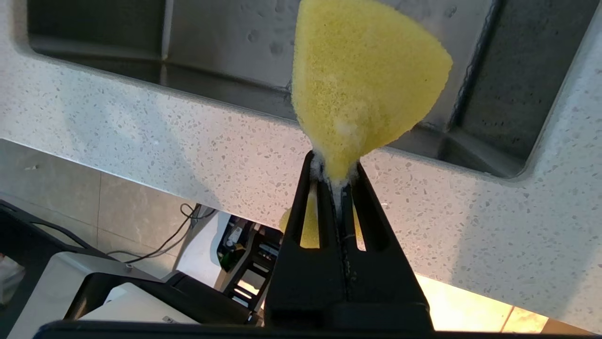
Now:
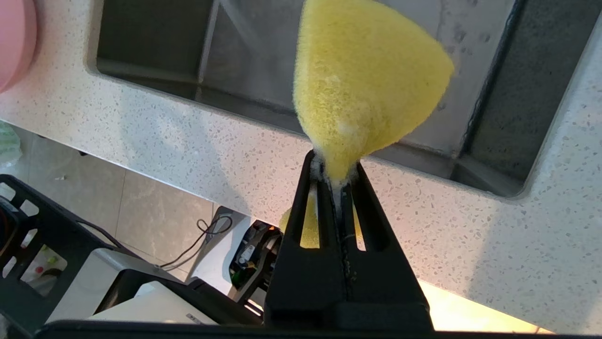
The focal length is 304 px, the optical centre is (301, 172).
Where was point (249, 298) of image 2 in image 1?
[239, 280]
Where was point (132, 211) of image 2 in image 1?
[113, 198]
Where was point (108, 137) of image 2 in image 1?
[53, 129]
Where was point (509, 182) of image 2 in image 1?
[508, 160]
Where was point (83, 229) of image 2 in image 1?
[40, 232]
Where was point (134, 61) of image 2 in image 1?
[78, 37]
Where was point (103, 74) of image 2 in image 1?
[38, 54]
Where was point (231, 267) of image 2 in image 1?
[219, 250]
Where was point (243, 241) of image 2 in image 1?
[230, 223]
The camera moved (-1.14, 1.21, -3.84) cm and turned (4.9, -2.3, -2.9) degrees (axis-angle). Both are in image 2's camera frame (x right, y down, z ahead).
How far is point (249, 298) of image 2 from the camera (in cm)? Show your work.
Match in image 1: (239, 280)
Lens distortion: small
Corrected for the turn = (239, 280) rotated by (-4.9, 2.3, 2.9) degrees = (244, 306)
Parallax in y = 306 − 298 = 8 px, too small to triangulate
Depth ≈ 99.5 cm
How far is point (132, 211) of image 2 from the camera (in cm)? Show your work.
Match in image 1: (113, 198)
Lens distortion: small
Corrected for the turn = (113, 198) rotated by (-4.9, 2.3, 2.9) degrees = (126, 214)
Parallax in x = 126 − 132 = -6 px, too small to triangulate
Depth ≈ 151.9 cm
